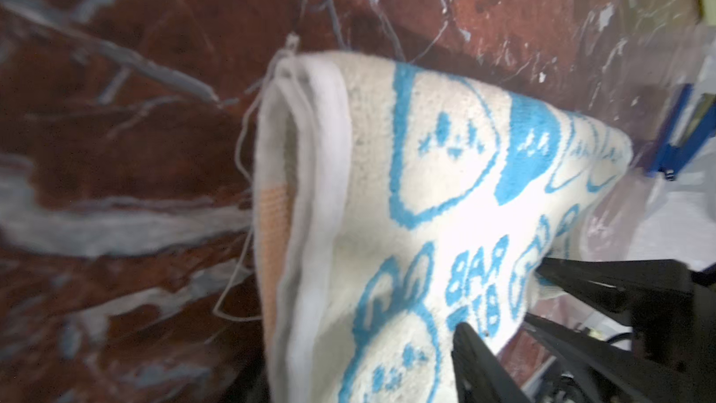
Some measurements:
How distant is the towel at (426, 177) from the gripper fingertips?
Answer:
2.1 in.
